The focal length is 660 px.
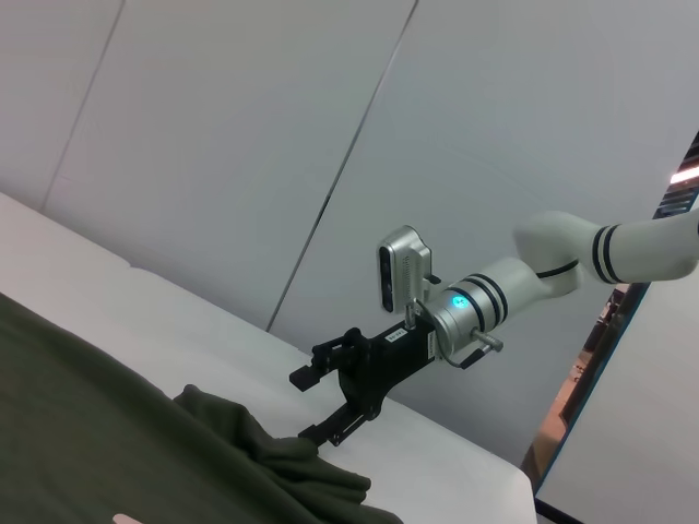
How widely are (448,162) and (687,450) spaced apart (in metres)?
1.75

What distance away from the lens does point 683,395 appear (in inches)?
83.19

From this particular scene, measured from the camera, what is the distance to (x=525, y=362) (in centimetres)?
83.9

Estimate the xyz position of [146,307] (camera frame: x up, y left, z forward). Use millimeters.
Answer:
(-47, 225, 767)

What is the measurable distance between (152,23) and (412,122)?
1.225ft

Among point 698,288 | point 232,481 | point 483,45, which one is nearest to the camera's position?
point 232,481

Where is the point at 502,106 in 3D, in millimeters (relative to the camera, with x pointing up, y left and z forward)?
(195, -196, 816)

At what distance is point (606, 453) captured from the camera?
2178 millimetres

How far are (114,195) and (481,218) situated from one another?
501 millimetres

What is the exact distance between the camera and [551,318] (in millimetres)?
829

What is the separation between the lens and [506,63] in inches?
31.92

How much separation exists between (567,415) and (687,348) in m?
0.47

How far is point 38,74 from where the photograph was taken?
932 mm

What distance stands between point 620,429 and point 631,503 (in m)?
0.24

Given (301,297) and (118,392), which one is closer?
(118,392)

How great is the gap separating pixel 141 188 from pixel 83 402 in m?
0.49

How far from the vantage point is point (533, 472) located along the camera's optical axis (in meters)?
2.40

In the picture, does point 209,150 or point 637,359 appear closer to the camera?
point 209,150

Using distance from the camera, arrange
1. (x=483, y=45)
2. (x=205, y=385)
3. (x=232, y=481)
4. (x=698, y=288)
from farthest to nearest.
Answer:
(x=698, y=288)
(x=483, y=45)
(x=205, y=385)
(x=232, y=481)

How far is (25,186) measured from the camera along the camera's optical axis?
0.95 m

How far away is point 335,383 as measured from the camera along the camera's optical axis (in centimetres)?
80.3

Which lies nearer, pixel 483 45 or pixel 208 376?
pixel 208 376

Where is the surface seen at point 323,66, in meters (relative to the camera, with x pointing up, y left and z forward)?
(0.256, 0.024, 0.854)
